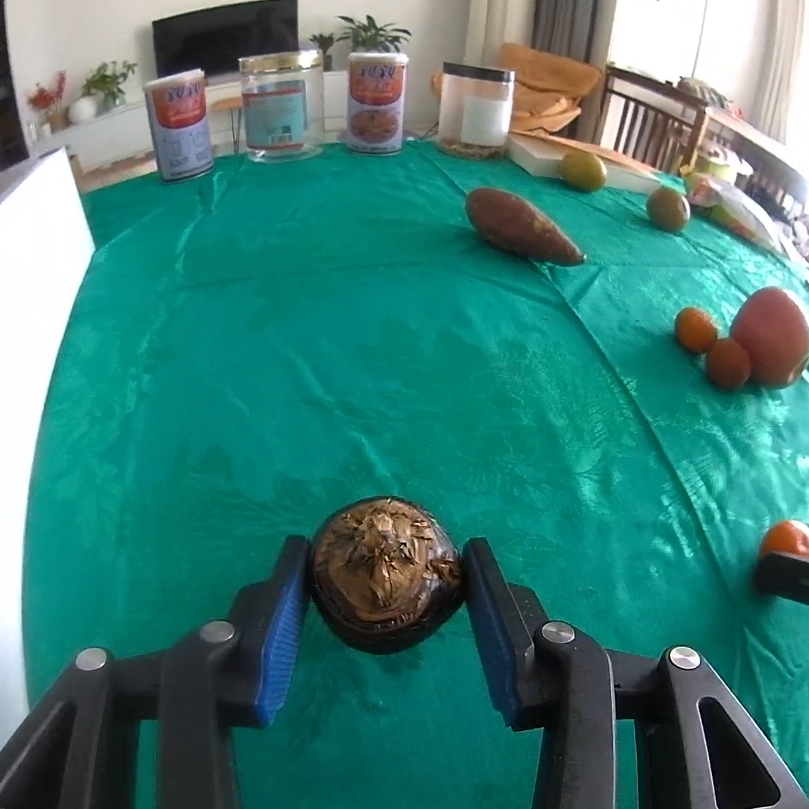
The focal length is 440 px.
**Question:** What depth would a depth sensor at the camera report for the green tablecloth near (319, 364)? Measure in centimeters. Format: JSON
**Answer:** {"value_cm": 20.0}

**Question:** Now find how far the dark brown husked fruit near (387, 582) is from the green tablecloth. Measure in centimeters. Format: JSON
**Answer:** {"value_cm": 12.6}

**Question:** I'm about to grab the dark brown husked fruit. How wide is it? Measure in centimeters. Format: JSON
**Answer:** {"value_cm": 3.7}

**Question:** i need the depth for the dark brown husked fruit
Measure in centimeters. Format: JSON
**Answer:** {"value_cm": 9.7}

